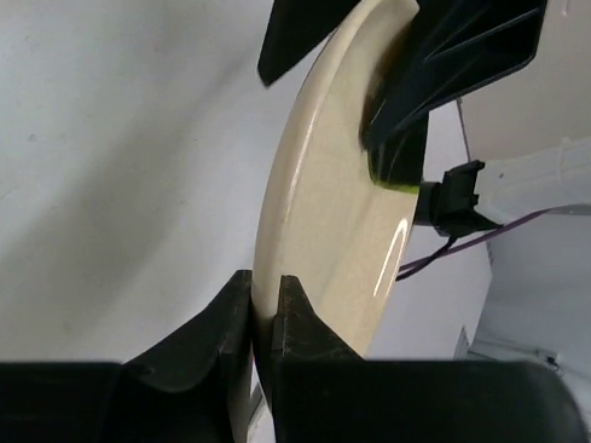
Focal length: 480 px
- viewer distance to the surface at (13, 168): 27.1 centimeters
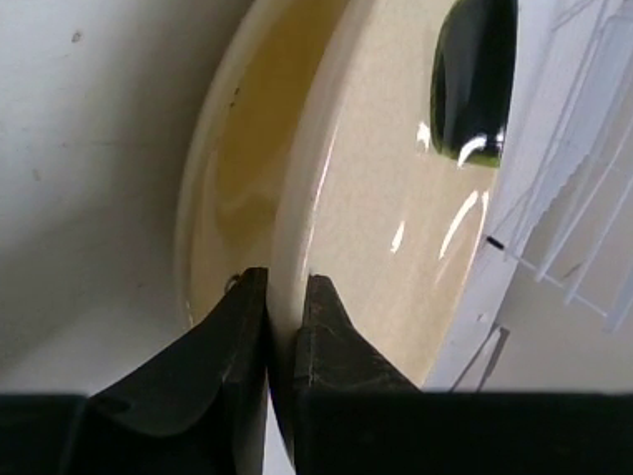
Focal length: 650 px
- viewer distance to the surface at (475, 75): 21.2 centimeters
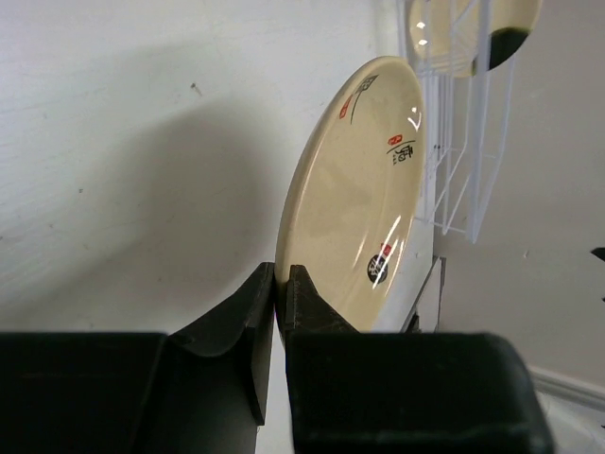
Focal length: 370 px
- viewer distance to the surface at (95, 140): 17.1 centimeters
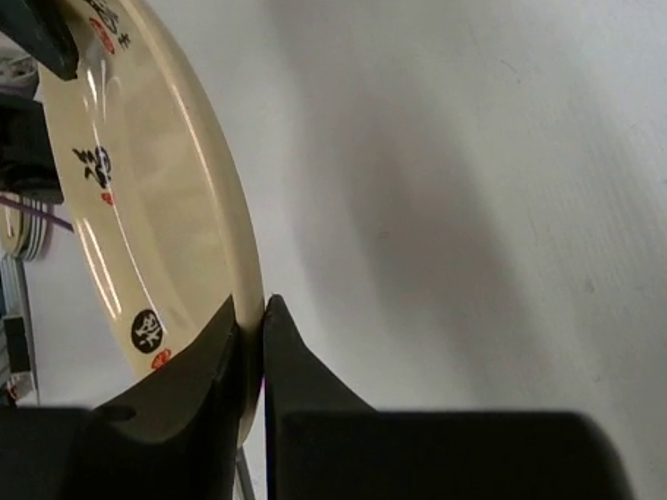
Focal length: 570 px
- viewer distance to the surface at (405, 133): 33.6 centimeters
